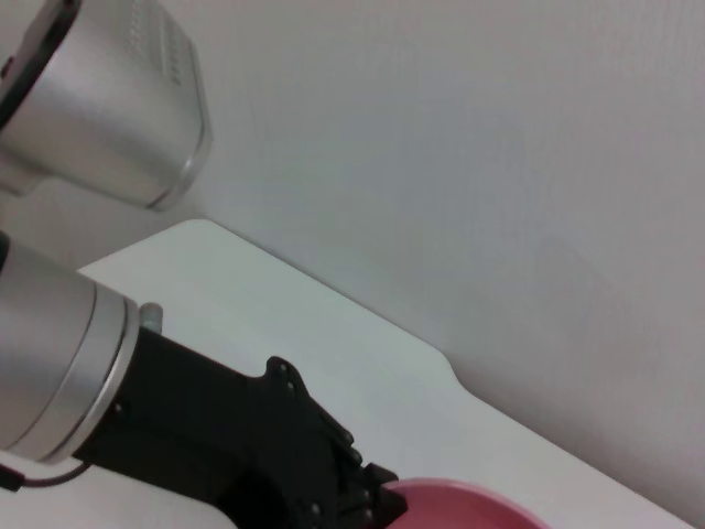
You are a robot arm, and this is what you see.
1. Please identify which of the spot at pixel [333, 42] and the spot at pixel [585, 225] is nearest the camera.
spot at pixel [585, 225]
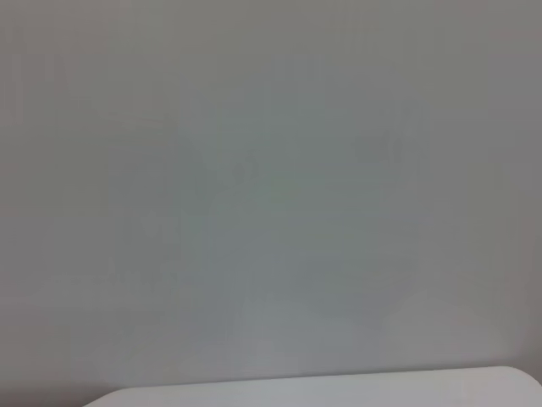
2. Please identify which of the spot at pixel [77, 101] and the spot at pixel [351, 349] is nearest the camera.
spot at pixel [77, 101]
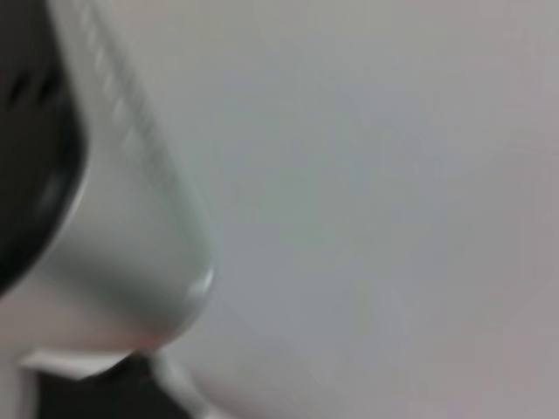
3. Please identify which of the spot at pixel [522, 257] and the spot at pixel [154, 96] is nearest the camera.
spot at pixel [522, 257]
